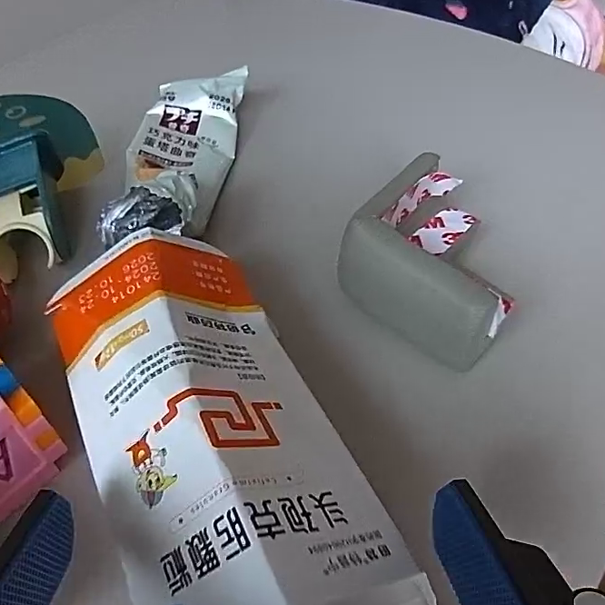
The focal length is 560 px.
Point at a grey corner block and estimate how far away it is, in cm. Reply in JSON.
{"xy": [436, 306], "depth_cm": 15.6}
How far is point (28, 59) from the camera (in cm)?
38.6
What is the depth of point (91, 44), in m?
0.39
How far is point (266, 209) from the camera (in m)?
0.23
